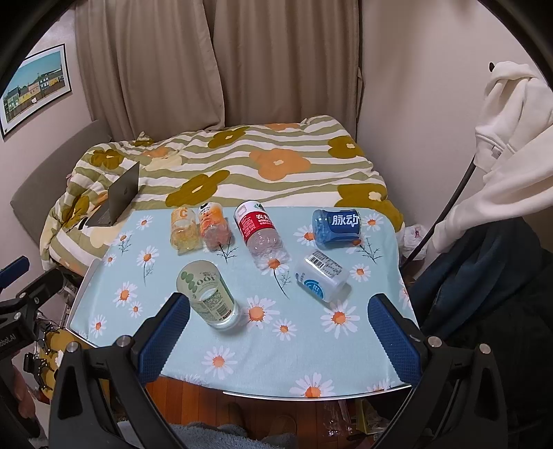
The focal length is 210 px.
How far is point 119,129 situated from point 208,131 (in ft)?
2.83

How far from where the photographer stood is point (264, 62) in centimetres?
110.0

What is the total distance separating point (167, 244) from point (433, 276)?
0.54 meters

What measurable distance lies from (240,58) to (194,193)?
1060mm

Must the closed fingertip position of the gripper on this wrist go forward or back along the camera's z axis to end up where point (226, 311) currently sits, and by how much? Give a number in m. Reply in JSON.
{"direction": "forward", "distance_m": 0.159}

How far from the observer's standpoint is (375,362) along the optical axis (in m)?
0.26

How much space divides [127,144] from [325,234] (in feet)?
5.54

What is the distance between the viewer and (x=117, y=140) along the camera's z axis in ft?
4.34

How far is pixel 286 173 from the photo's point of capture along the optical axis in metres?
0.92

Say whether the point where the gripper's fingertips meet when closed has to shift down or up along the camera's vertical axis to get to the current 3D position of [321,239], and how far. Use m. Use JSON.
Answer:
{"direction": "up", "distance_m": 0.029}

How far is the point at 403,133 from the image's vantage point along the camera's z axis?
805 mm

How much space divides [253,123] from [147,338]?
166.4 centimetres

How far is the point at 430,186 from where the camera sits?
676 millimetres

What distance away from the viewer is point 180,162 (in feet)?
3.49

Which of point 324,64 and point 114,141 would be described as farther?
point 114,141

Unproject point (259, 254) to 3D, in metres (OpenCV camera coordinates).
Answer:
(-0.033, 0.037, 0.405)

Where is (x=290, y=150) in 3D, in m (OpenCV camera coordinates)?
(0.070, -0.442, 1.050)

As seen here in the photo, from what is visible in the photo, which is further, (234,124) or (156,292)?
(234,124)

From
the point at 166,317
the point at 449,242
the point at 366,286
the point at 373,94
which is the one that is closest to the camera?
the point at 166,317

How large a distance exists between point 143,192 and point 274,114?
1.08m

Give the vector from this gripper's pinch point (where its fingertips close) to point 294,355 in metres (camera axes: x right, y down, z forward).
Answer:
(0.025, 0.143, 0.151)

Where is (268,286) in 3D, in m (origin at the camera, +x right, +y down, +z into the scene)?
(-0.016, 0.090, 0.363)

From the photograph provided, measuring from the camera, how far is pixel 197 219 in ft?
1.47

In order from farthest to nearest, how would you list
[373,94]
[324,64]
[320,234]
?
[324,64]
[373,94]
[320,234]

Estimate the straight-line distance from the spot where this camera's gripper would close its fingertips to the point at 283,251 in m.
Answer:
0.28

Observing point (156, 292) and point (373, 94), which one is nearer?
point (156, 292)

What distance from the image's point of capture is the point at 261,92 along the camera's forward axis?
1.28 meters
